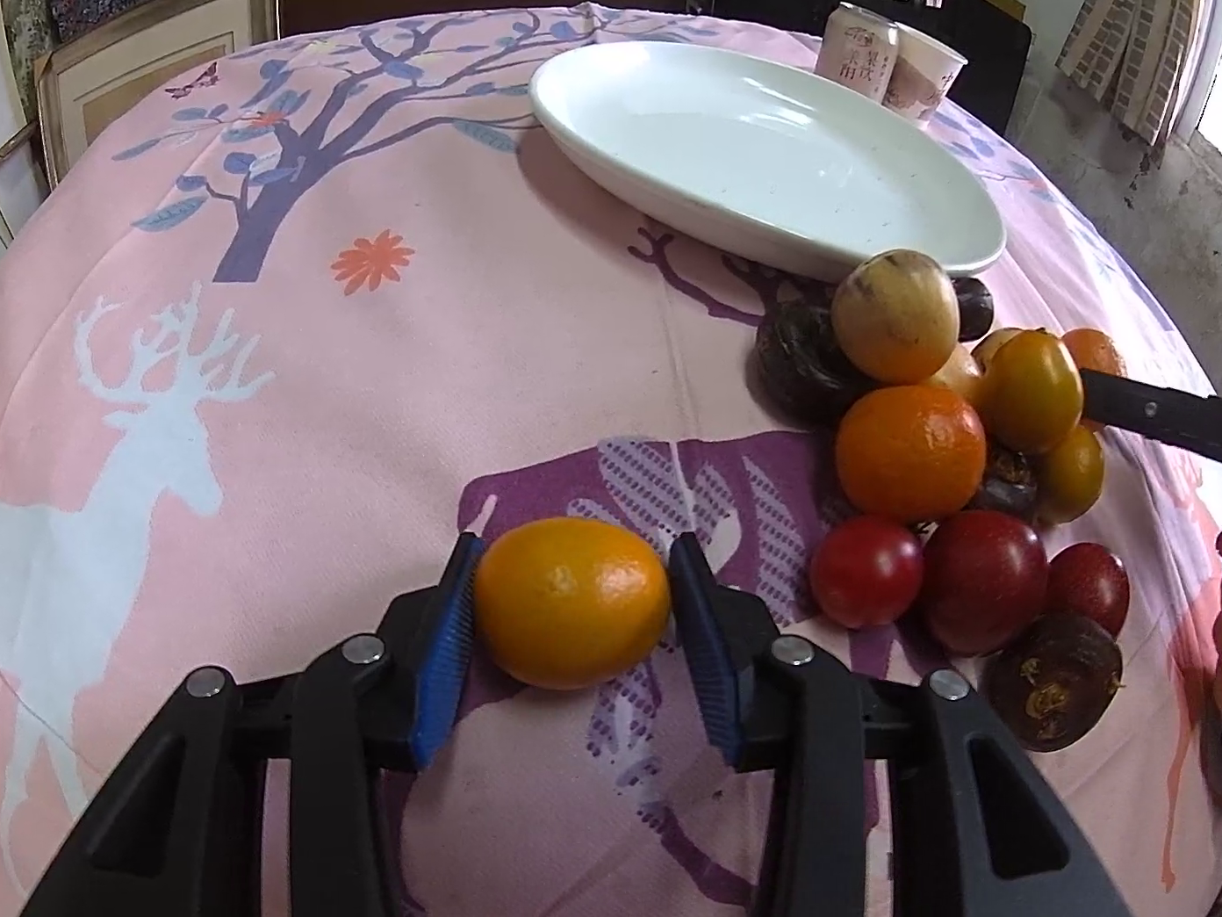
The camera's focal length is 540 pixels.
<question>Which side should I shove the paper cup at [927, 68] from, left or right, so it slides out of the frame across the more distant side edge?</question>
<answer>Right</answer>
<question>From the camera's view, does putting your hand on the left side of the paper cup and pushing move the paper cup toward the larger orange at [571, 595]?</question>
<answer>No</answer>
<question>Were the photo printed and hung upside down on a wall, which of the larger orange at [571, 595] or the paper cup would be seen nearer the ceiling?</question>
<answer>The larger orange</answer>
